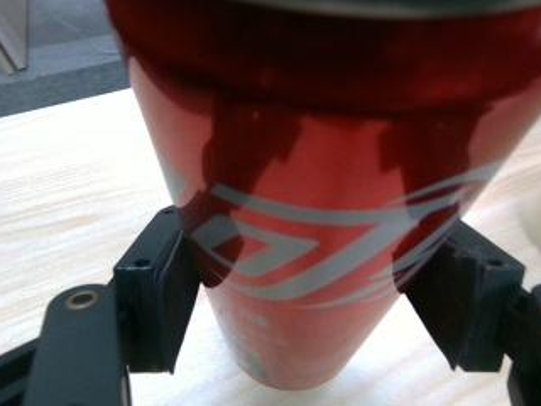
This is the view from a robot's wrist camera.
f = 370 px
[request] Need the closer of the surface at (61, 41) and the surface at (97, 261) to the camera.
(a) the surface at (97, 261)
(b) the surface at (61, 41)
[reply] a
[request] Looking at this photo, what's the depth of the surface at (68, 208)?
(a) 0.405m
(b) 0.217m
[reply] b
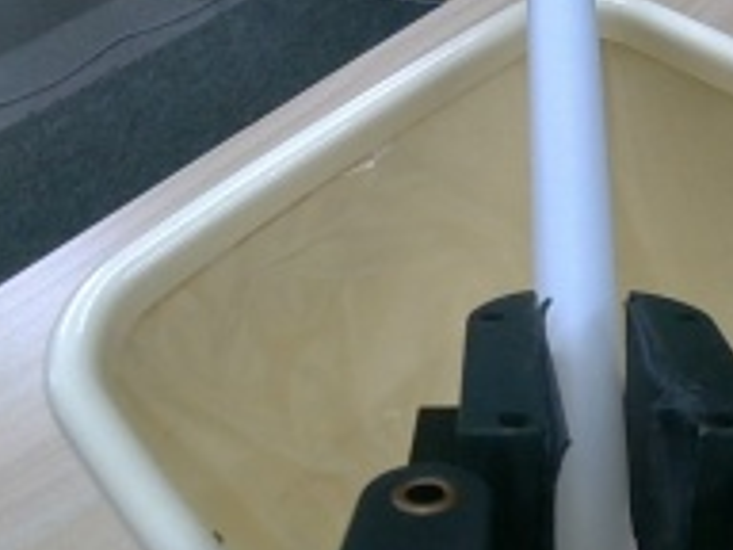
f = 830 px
[request] Need the closer of the surface at (104, 425) and the surface at (345, 276) to the camera.
(a) the surface at (104, 425)
(b) the surface at (345, 276)
[reply] a
[request] Looking at this photo, what's the depth of the surface at (437, 536)?
(a) 0.102m
(b) 0.065m
[reply] b
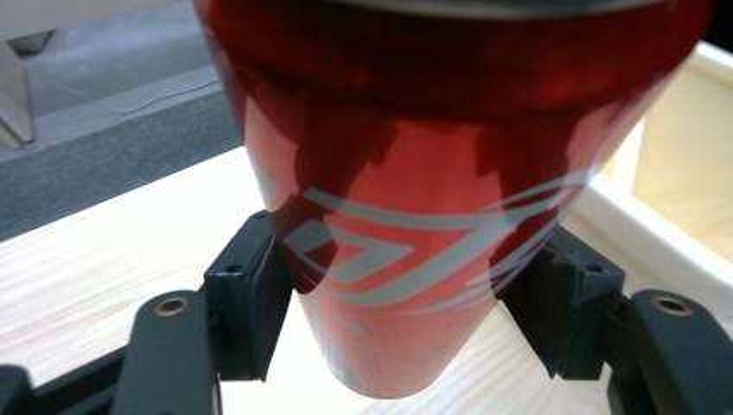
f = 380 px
[request] Need the closer of the can @ (407, 234) and the surface at (210, 108) to the camera.
(a) the surface at (210, 108)
(b) the can @ (407, 234)
[reply] b
[request] Looking at this photo, what's the depth of the surface at (19, 310)?
(a) 0.275m
(b) 0.579m
[reply] a
